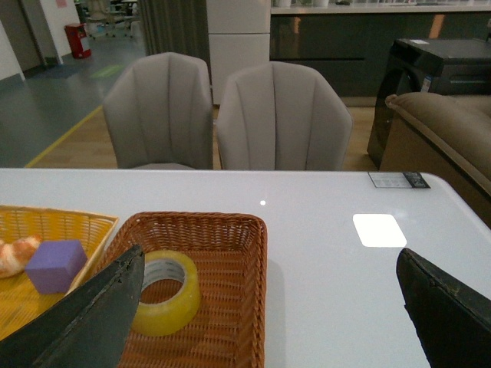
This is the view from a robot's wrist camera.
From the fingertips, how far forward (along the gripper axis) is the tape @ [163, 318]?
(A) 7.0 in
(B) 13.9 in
(A)
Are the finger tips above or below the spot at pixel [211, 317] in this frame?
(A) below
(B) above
(B)
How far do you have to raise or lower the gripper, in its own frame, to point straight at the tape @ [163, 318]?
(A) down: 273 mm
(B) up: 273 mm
(A)
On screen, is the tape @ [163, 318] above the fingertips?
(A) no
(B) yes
(A)
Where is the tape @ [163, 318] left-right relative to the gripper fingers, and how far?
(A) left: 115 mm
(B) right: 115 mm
(A)
